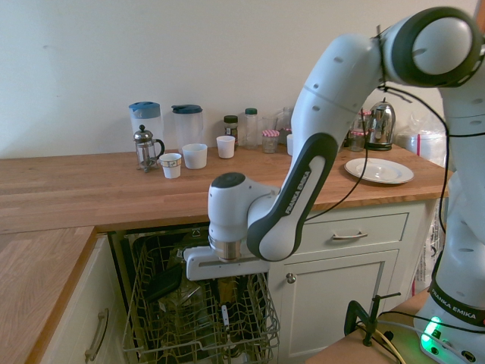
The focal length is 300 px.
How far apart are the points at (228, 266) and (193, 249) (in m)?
0.09
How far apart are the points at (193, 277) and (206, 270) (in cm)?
3.5
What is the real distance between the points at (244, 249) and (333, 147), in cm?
29.6
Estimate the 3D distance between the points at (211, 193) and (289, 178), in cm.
17.4
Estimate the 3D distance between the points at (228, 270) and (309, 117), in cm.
40.0
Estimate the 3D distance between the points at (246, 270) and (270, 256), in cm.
17.5
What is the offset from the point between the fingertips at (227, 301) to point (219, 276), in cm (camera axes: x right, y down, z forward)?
-1.7, -8.5, -6.6
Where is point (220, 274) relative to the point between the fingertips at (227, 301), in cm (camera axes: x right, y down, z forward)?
-1.3, -8.9, -6.7
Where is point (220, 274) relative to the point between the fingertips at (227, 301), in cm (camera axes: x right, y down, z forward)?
-1.3, -9.1, -6.8
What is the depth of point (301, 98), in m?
0.56
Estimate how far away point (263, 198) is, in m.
0.64
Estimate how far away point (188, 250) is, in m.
0.69
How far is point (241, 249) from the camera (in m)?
0.67
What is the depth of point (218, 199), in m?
0.62
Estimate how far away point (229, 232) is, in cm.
64.5
